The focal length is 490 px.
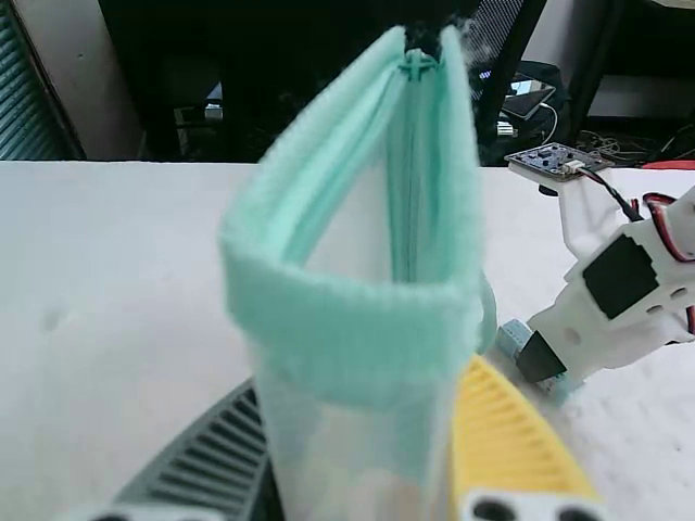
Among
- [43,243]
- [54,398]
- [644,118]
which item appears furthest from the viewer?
[644,118]

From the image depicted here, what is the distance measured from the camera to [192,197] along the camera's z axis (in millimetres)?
436

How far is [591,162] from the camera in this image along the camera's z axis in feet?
0.826

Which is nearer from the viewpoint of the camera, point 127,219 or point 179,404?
point 179,404

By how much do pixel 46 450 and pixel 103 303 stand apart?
107 mm

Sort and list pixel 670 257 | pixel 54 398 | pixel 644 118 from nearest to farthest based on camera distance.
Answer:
1. pixel 670 257
2. pixel 54 398
3. pixel 644 118

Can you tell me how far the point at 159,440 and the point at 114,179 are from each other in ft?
0.921

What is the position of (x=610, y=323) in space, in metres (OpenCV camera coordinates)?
(0.118, 0.030, 0.223)

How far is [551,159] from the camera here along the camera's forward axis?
25.7 cm

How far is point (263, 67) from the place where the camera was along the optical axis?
2.567 ft

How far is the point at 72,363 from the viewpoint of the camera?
11.65 inches

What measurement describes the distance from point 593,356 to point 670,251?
0.247 ft

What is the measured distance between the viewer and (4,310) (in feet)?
1.069

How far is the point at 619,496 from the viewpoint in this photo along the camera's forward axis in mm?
244

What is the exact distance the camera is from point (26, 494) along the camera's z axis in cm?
23.5

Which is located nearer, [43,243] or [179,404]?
[179,404]

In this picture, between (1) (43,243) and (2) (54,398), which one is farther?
(1) (43,243)

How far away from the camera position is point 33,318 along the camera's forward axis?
0.322 metres

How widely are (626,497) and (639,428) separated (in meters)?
0.048

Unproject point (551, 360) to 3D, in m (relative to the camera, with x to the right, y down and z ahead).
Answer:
(0.111, 0.057, 0.272)

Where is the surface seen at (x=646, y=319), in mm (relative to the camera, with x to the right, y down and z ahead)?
(129, 27, 213)

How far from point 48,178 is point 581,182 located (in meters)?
0.442

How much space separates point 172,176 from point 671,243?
0.402 metres
